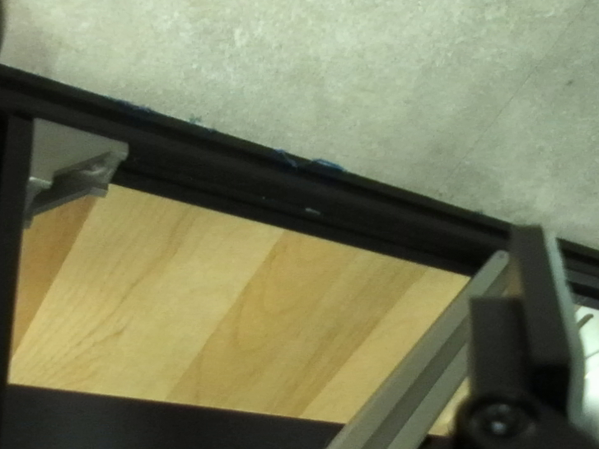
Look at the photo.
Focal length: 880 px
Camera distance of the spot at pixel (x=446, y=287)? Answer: About 16 in.
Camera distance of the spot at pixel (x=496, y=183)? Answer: About 14 in.
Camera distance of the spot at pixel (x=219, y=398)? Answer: About 17 in.
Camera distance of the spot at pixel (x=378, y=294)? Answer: About 16 in.
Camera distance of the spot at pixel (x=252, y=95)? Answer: About 12 in.
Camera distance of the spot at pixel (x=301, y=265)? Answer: About 15 in.
